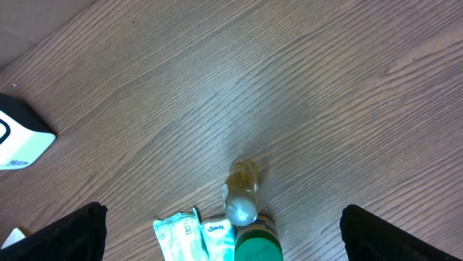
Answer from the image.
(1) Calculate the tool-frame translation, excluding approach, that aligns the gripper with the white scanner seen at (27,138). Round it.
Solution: Move the gripper 32 centimetres to the left and 10 centimetres down.
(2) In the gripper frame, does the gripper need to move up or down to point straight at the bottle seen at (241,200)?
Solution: In the tool frame, the vertical direction toward the bottle seen at (241,200) is down.
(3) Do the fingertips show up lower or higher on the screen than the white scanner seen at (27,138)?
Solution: In the image, the fingertips appear lower than the white scanner seen at (27,138).
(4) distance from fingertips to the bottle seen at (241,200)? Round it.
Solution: I'd put it at 14 centimetres.
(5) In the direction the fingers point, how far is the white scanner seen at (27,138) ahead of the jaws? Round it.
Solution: 26 centimetres along the approach axis.
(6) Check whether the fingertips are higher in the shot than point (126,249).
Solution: Yes.
